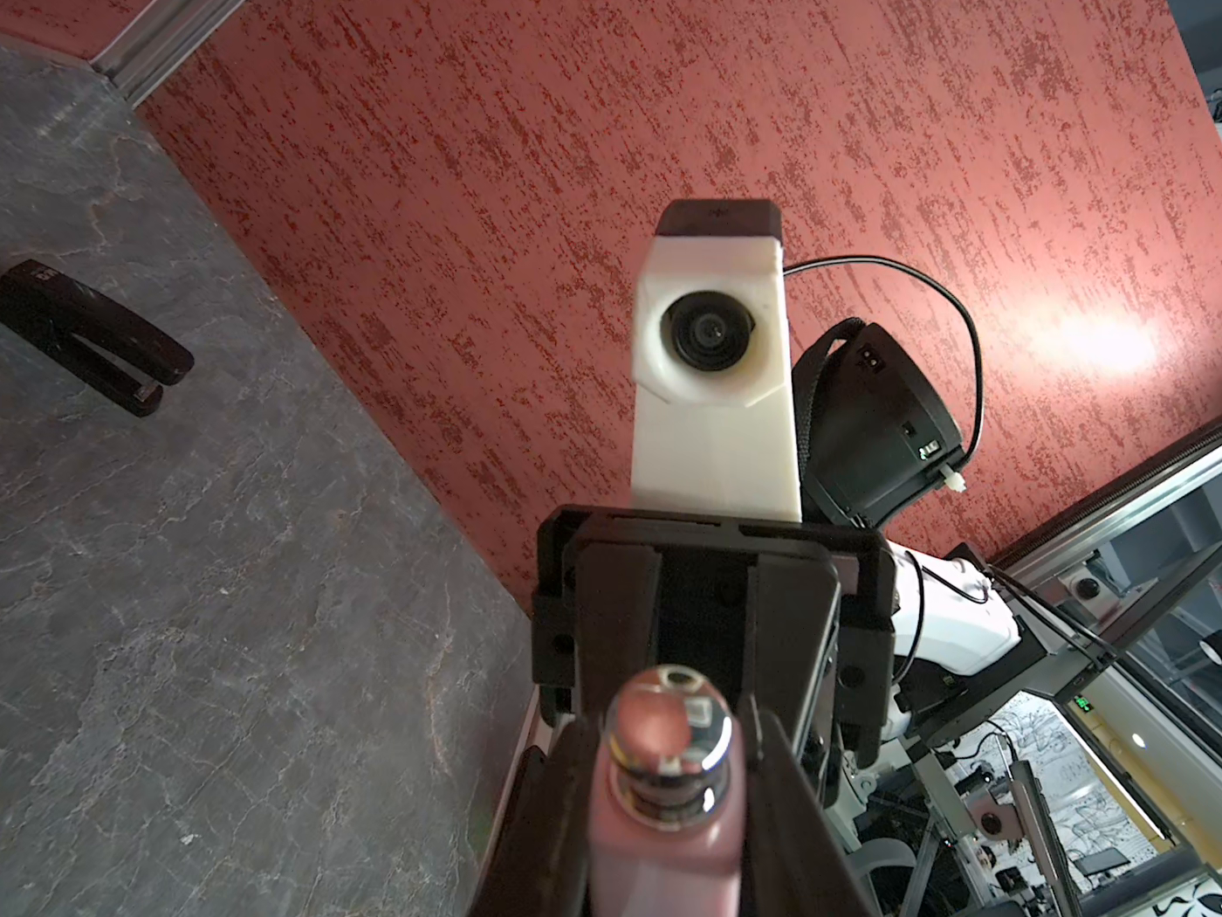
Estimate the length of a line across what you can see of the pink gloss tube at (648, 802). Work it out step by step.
True span ≈ 1.9 cm
Edge pixels: (589, 802), (744, 802)
Apparent span = 744 - 589 = 155 px
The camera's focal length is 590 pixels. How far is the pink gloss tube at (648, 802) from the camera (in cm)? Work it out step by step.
Depth = focal length * true span / apparent span = 590 * 1.9 / 155 = 7.2 cm
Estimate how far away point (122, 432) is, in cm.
39.8
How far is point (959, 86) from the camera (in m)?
0.641
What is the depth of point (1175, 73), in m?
0.636
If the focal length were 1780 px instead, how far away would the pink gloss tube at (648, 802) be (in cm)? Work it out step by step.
Depth = focal length * true span / apparent span = 1780 * 1.9 / 155 = 21.8 cm
